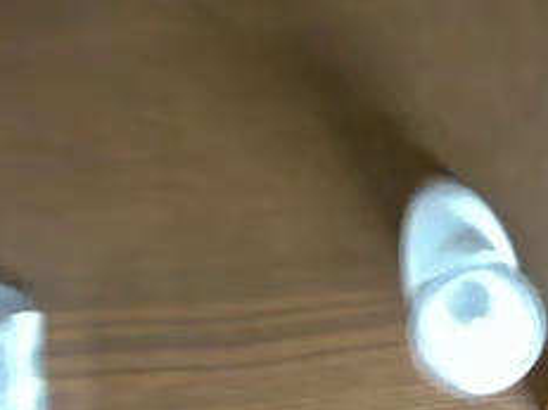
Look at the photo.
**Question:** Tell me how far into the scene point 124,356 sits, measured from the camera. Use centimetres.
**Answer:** 33.3 centimetres.

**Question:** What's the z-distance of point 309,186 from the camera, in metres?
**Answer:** 0.314 metres.

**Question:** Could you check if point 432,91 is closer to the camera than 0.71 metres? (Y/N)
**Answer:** Y.

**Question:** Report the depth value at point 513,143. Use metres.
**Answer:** 0.298 metres.

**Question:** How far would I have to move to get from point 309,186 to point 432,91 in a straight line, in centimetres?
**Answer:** 6.2 centimetres.

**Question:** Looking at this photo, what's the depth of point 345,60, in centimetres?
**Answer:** 30.8 centimetres.

